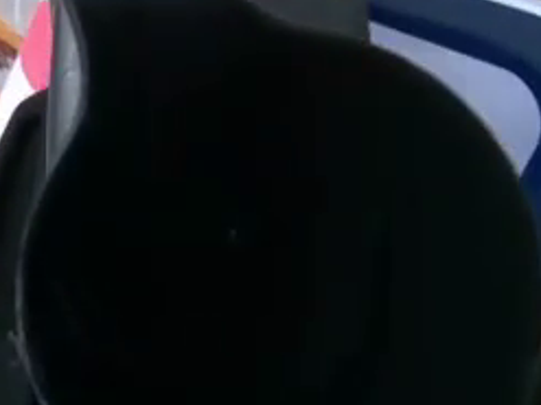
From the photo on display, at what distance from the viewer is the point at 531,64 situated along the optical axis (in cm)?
16.3

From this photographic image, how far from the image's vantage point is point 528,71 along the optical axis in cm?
16.3

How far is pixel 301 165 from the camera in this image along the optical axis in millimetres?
57

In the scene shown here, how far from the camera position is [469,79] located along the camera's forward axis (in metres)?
0.162
